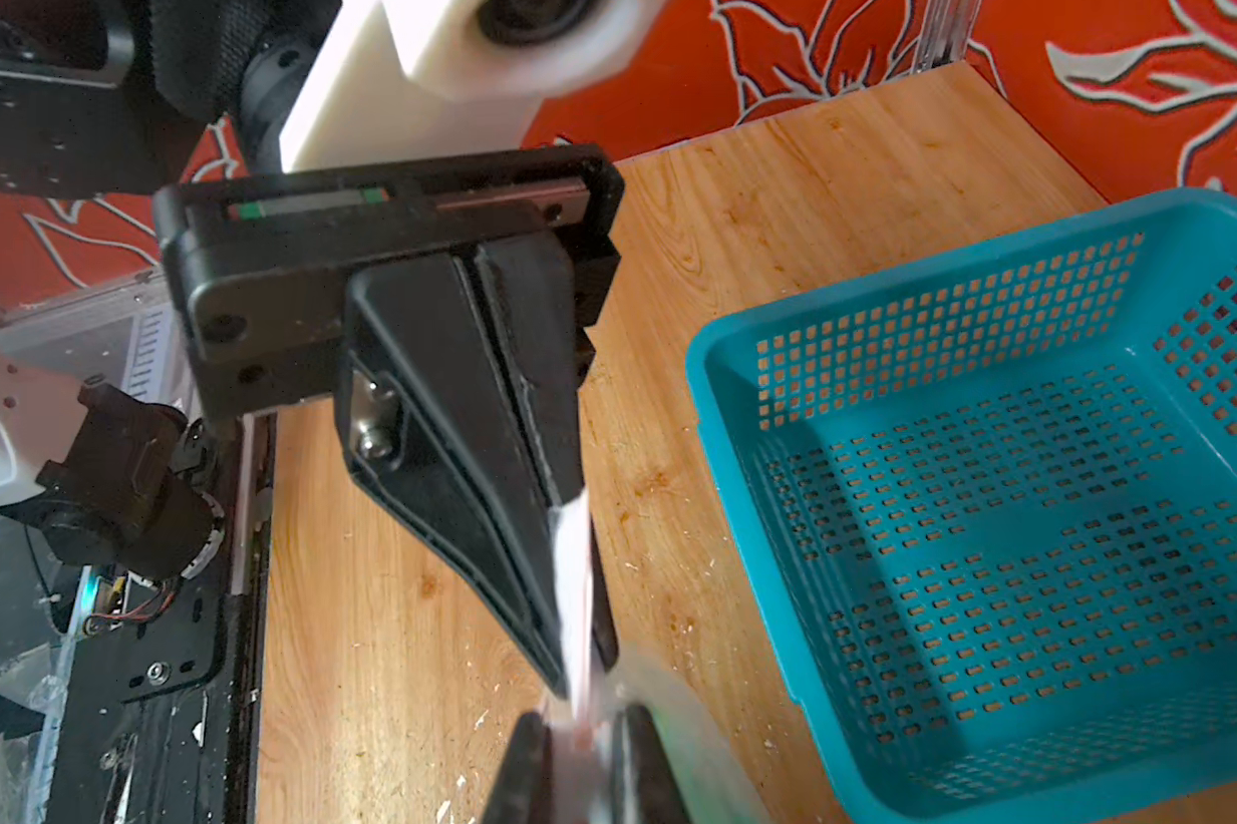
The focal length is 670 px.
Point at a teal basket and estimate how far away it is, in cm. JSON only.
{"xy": [1101, 501], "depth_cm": 42.3}
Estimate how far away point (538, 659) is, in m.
0.12
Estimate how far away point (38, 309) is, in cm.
69.9
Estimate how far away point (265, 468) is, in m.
0.55
